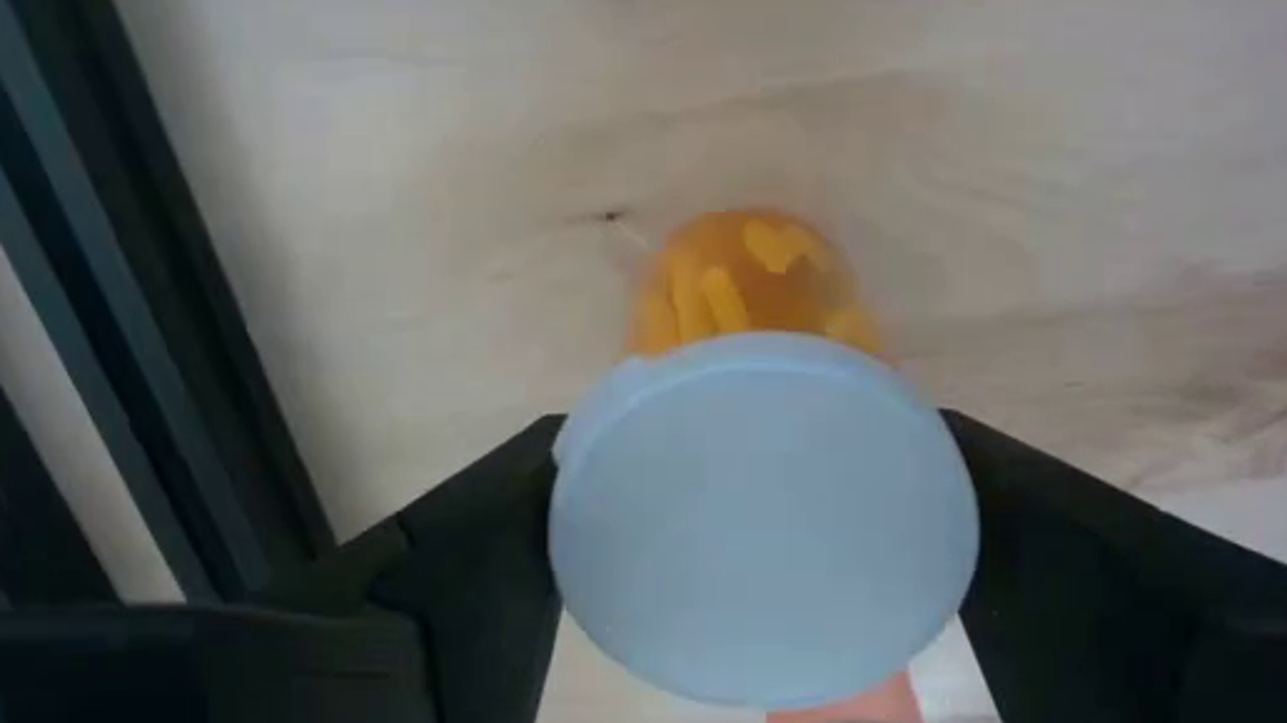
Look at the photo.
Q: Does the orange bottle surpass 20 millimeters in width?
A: yes
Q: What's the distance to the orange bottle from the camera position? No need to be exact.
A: The camera sees the orange bottle at a depth of 125 millimeters.
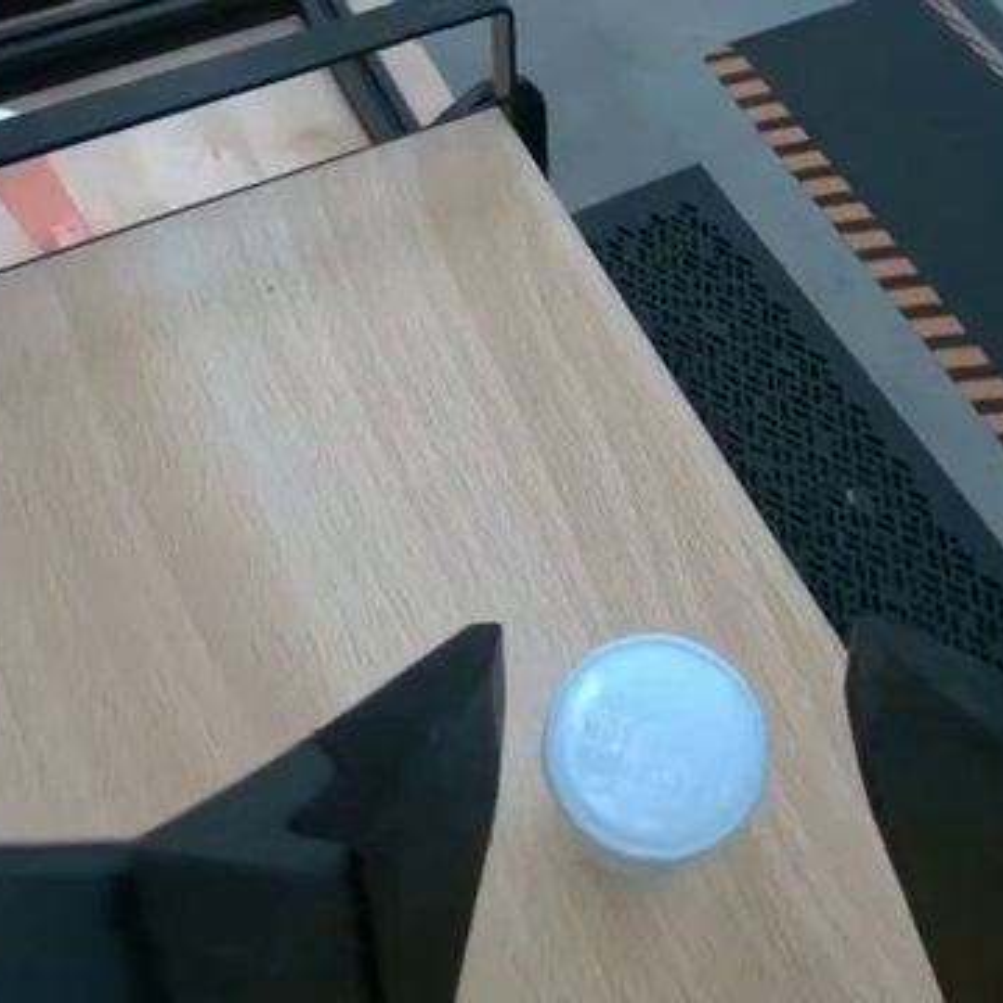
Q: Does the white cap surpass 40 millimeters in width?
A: no
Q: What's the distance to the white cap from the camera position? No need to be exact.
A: The camera sees the white cap at a depth of 103 millimeters.
